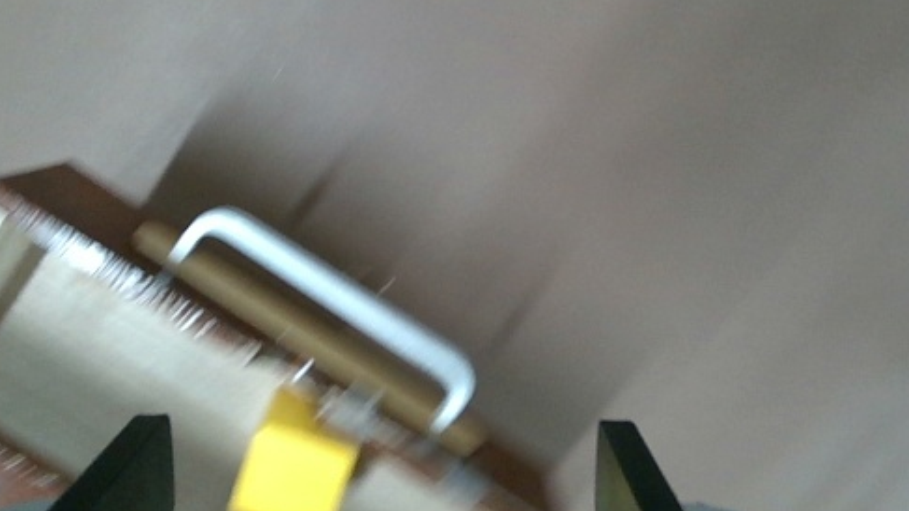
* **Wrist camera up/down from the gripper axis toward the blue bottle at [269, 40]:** no blue bottle in this image
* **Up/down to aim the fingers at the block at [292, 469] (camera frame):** down
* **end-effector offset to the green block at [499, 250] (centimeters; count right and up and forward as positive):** can't see any green block
